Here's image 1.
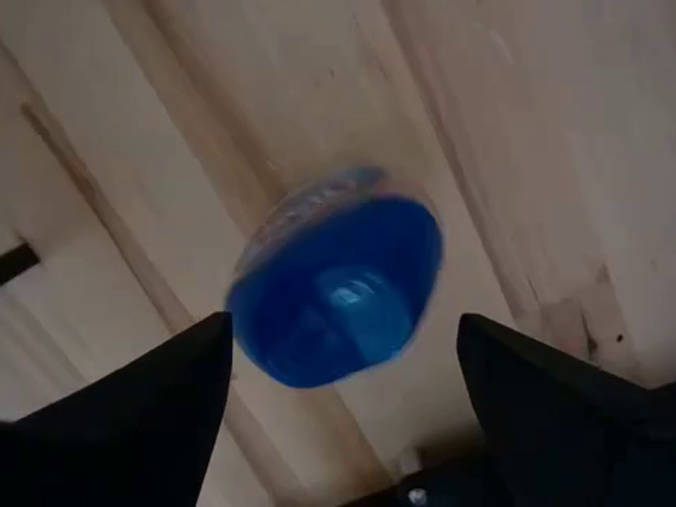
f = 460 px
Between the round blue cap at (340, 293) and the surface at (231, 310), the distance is 0.03 m.
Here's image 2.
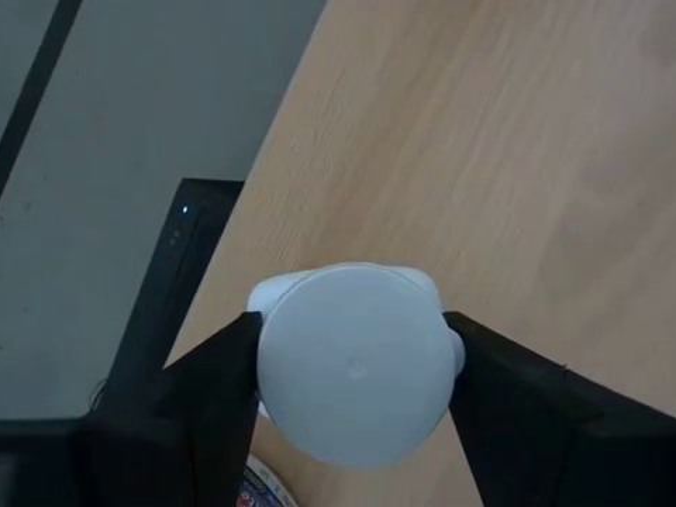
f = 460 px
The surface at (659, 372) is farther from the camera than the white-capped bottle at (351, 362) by 0.08 m.
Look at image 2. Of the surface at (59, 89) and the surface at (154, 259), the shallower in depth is the surface at (154, 259).
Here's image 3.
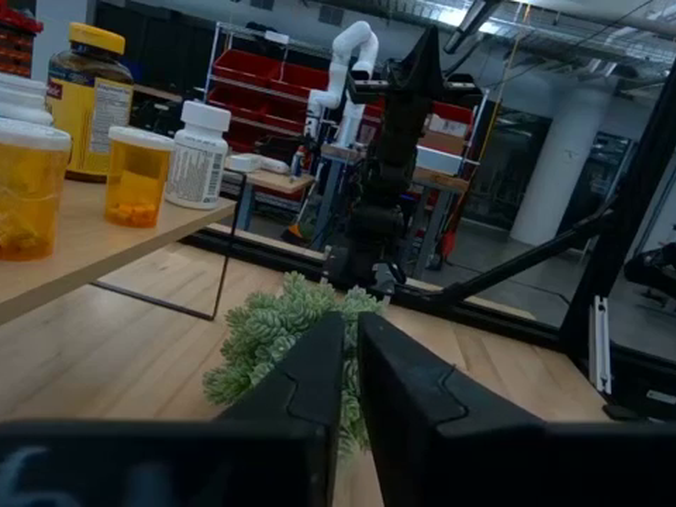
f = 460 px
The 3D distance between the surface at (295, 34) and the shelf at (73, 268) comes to 5.29 m.
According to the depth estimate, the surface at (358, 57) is 2.40 m from the camera.
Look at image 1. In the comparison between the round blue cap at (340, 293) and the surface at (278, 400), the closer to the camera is the round blue cap at (340, 293).
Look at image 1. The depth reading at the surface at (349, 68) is 0.18 m.
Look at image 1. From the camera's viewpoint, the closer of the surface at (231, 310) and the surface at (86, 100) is the surface at (231, 310).
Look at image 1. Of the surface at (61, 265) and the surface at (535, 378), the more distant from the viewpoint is the surface at (61, 265).
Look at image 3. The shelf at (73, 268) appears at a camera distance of 0.23 m.
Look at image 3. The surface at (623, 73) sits 5.52 m from the camera.
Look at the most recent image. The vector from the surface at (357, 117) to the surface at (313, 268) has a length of 1.81 m.
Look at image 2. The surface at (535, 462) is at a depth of 0.07 m.
